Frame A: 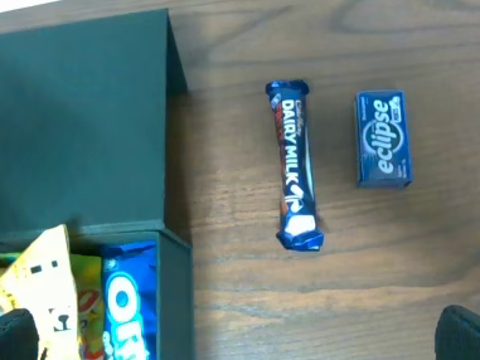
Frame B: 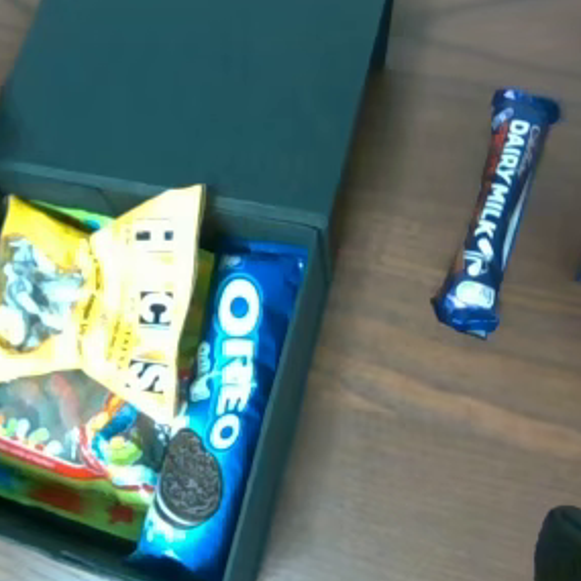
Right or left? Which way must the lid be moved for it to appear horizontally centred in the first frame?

right

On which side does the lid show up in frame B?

left

